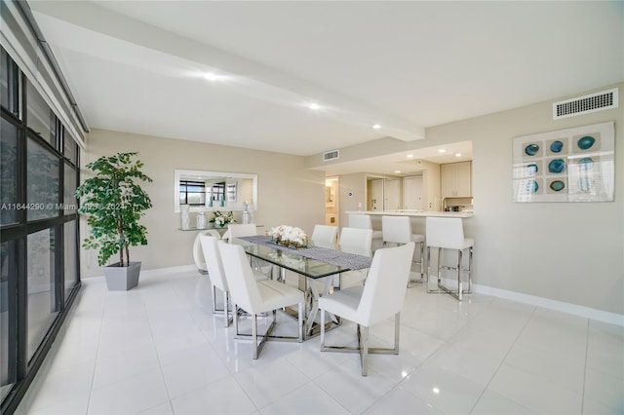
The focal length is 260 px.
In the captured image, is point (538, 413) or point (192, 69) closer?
point (538, 413)

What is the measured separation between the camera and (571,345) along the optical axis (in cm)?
232

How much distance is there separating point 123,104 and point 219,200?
242 cm

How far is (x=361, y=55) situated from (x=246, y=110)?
177cm

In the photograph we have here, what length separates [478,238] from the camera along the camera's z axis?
12.3 feet

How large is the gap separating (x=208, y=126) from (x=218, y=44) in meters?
2.21

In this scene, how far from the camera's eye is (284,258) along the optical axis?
8.66 feet

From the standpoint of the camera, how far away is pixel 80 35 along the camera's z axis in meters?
1.67

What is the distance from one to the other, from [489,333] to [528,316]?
80 cm

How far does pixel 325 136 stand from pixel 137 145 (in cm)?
320

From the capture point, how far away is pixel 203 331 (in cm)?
256

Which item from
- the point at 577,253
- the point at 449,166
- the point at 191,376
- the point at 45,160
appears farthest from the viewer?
the point at 449,166

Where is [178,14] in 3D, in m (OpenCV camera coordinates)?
(-0.87, -1.26, 1.71)

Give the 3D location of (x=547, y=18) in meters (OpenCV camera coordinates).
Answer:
(1.57, -1.26, 1.76)

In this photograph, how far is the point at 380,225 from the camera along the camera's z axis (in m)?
5.23

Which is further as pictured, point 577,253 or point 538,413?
point 577,253

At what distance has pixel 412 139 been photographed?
4297 mm

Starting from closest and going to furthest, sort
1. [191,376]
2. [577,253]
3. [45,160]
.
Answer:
[191,376] < [45,160] < [577,253]

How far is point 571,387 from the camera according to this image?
1.79 metres

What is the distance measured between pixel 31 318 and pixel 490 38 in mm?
4299

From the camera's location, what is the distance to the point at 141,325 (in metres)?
2.68

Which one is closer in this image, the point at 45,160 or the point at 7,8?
the point at 7,8

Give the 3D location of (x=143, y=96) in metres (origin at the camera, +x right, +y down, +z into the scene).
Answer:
(-1.89, -1.25, 2.96)
